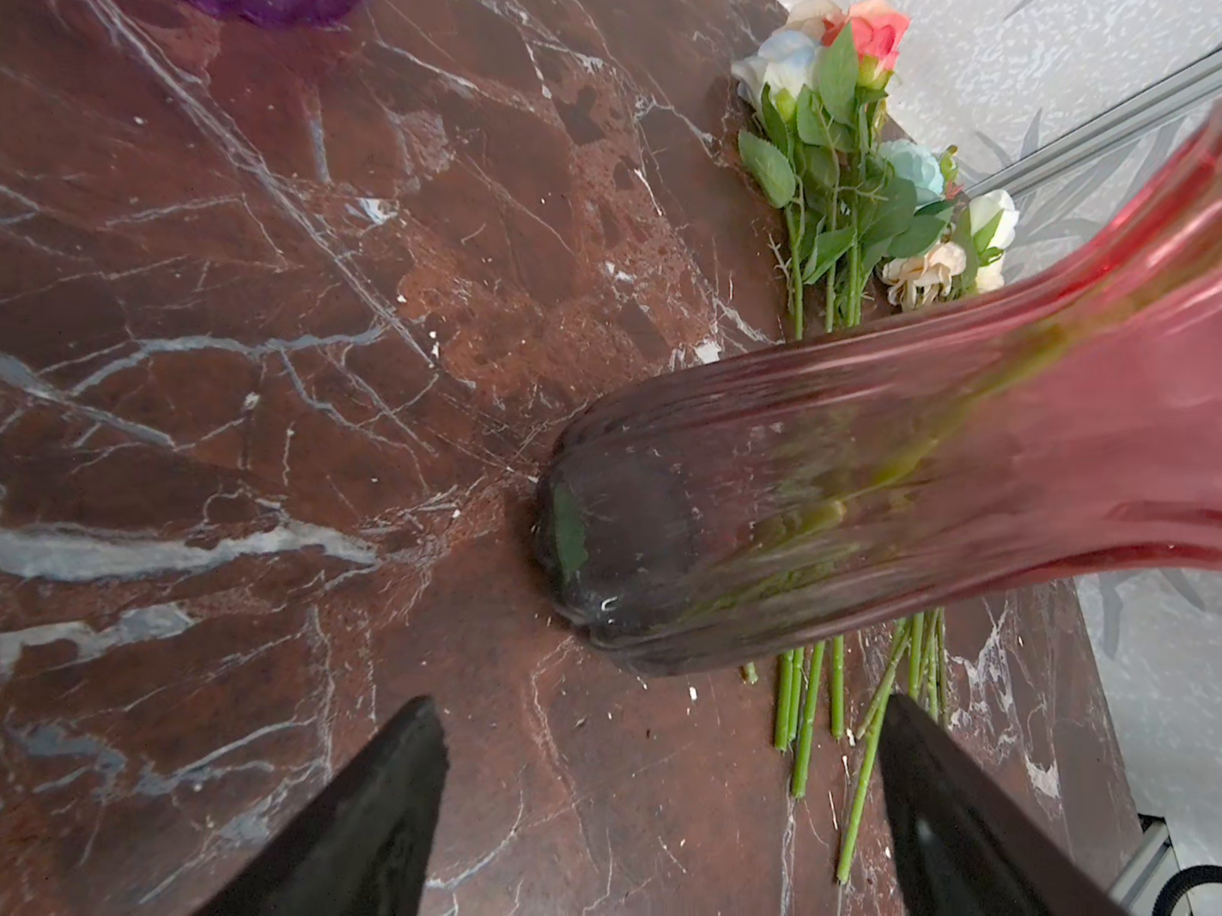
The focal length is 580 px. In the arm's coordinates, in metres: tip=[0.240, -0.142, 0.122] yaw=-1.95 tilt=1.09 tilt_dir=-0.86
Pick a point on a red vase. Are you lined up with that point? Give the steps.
Red vase: pixel (1215, 398)
Going straight down, the gripper lands at: (394, 714)
Offset right in the image ≈ 0.044 m
Offset up in the image ≈ 0.042 m
Image right, in the arm's axes = (cos(yaw), sin(yaw)) = (cos(-1.95), sin(-1.95)) = (-0.370, -0.929)
Image up, in the arm's axes = (-sin(yaw), cos(yaw)) = (0.929, -0.370)
Move = offset right × image right + offset up × image up = 0.044 × (-0.370, -0.929) + 0.042 × (0.929, -0.370) = (0.023, -0.056) m
Target = tip + move = (0.240, -0.142) + (0.023, -0.056) = (0.263, -0.198) m
Distance to move = √(0.023² + (-0.056)²) = 0.061 m
Lined up (within 0.02 m)? 0.061 ≥ 0.02, so no
